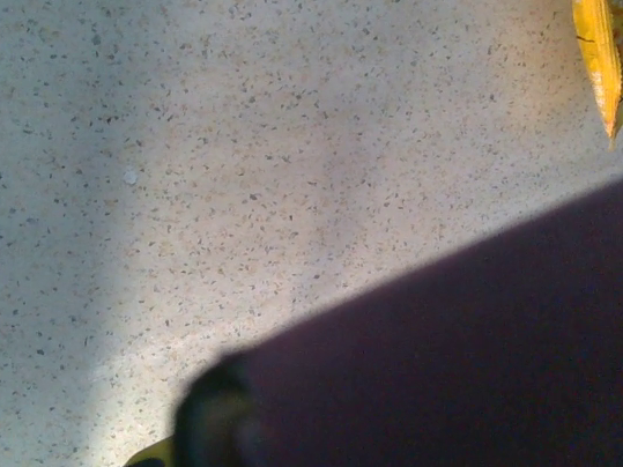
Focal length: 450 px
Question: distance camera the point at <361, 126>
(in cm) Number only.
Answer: 29.8

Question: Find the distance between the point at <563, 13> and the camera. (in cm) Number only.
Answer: 33.3

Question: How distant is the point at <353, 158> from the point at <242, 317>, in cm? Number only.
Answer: 13.0

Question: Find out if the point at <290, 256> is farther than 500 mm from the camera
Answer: nope

